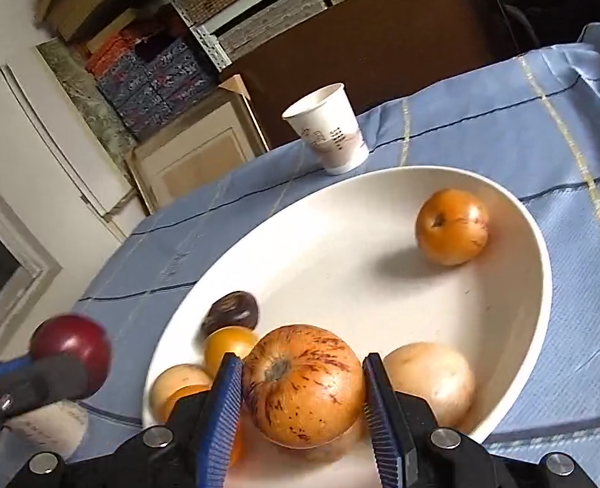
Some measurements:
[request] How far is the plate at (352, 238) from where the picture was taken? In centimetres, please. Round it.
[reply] Roughly 30 cm.
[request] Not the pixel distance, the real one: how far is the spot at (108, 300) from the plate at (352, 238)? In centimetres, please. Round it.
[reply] Roughly 39 cm.
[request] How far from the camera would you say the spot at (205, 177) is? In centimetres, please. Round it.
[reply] Roughly 144 cm.
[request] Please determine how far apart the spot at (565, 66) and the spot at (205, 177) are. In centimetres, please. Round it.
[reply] Roughly 129 cm.
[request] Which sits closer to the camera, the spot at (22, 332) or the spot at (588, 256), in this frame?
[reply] The spot at (588, 256).
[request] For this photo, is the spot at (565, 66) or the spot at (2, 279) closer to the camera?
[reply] The spot at (565, 66).
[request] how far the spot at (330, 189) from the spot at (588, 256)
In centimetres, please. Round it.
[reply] Roughly 20 cm.
